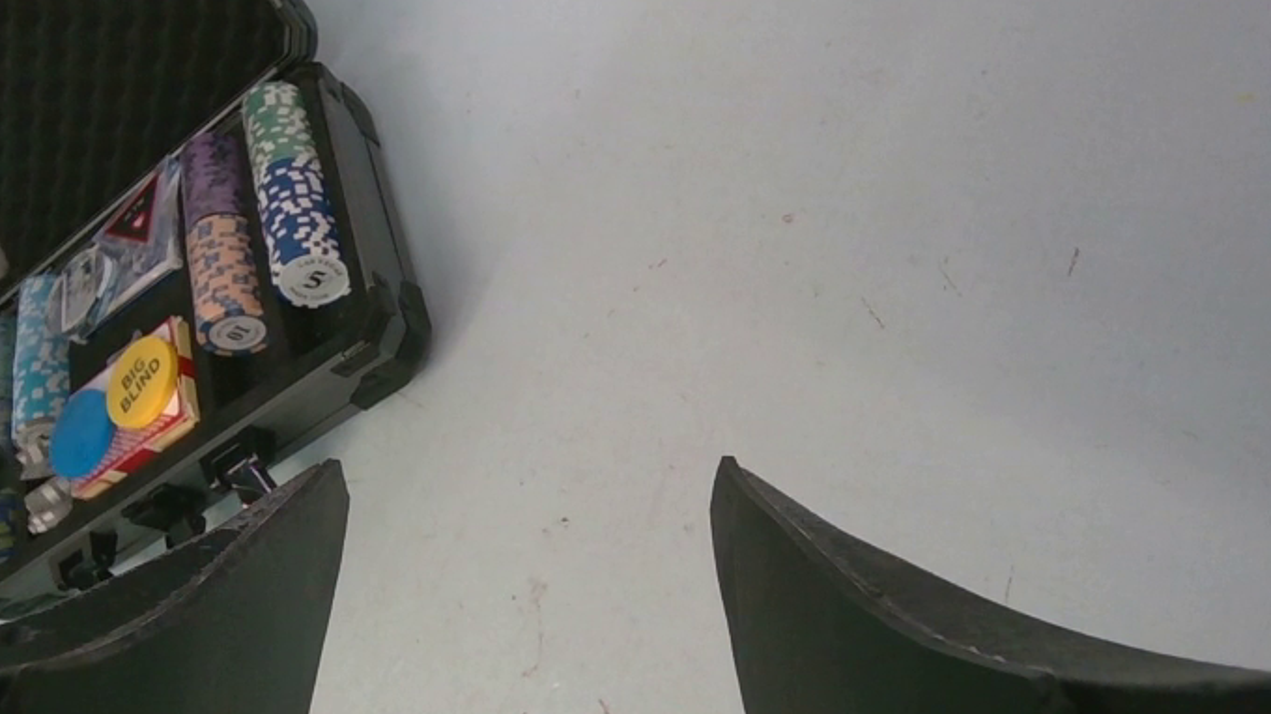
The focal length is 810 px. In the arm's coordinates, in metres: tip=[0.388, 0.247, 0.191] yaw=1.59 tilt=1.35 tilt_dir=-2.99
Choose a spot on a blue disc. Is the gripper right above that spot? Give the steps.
Blue disc: pixel (83, 428)
Spot straight below the gripper: (777, 611)
Error right in the picture ≈ -0.343 m
Error up in the picture ≈ 0.114 m
Picture right, in the arm's axes = (cos(yaw), sin(yaw)) = (cos(1.59), sin(1.59)) = (-0.019, 1.000)
Picture up, in the arm's axes = (-sin(yaw), cos(yaw)) = (-1.000, -0.019)
Move = error right × picture right + error up × picture up = -0.343 × (-0.019, 1.000) + 0.114 × (-1.000, -0.019) = (-0.107, -0.345) m
New position = tip + move = (0.388, 0.247) + (-0.107, -0.345) = (0.281, -0.098) m
Distance to move = √((-0.107)² + (-0.345)²) = 0.361 m
Lined up (within 0.02 m)? 0.361 ≥ 0.02, so no
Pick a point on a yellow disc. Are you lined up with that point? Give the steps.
Yellow disc: pixel (144, 376)
Spot straight below the gripper: (777, 611)
Error right in the picture ≈ -0.292 m
Error up in the picture ≈ 0.132 m
Picture right, in the arm's axes = (cos(yaw), sin(yaw)) = (cos(1.59), sin(1.59)) = (-0.019, 1.000)
Picture up, in the arm's axes = (-sin(yaw), cos(yaw)) = (-1.000, -0.019)
Move = error right × picture right + error up × picture up = -0.292 × (-0.019, 1.000) + 0.132 × (-1.000, -0.019) = (-0.126, -0.295) m
New position = tip + move = (0.388, 0.247) + (-0.126, -0.295) = (0.262, -0.048) m
Distance to move = √((-0.126)² + (-0.295)²) = 0.321 m
Lined up (within 0.02 m)? 0.321 ≥ 0.02, so no
